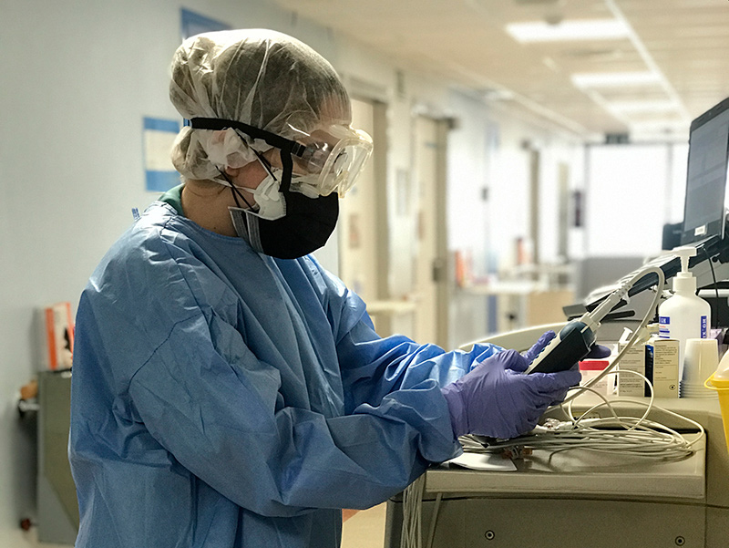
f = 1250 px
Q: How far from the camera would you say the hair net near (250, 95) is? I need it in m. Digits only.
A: 1.683
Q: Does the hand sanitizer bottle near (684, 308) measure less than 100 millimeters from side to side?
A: yes
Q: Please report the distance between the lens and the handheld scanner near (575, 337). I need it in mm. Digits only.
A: 1636
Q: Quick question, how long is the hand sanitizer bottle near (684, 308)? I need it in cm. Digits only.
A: 20.4
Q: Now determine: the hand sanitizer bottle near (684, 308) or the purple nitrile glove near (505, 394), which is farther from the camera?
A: hand sanitizer bottle
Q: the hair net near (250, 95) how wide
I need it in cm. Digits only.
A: 21.8
